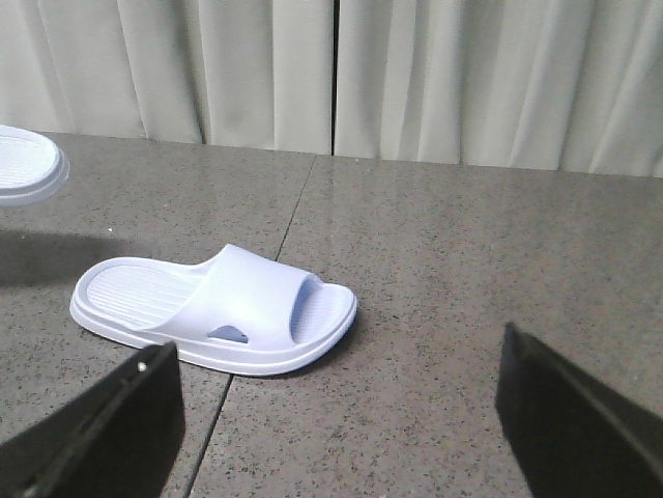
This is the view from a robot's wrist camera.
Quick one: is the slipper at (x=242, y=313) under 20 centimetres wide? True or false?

true

